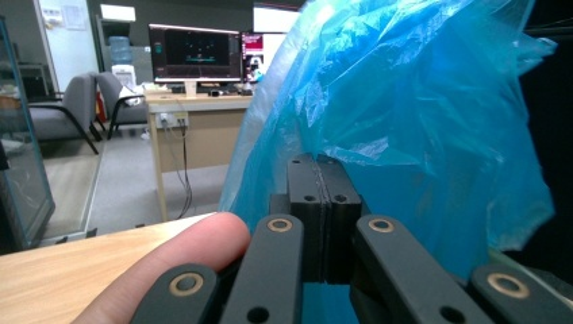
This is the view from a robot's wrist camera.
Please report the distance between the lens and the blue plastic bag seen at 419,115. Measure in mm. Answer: 131
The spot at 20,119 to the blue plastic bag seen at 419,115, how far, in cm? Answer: 195.6
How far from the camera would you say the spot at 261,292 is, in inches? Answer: 2.0
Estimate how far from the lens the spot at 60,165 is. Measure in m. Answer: 2.597
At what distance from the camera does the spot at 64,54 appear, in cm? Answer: 391.2
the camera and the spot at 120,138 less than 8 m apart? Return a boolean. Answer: true
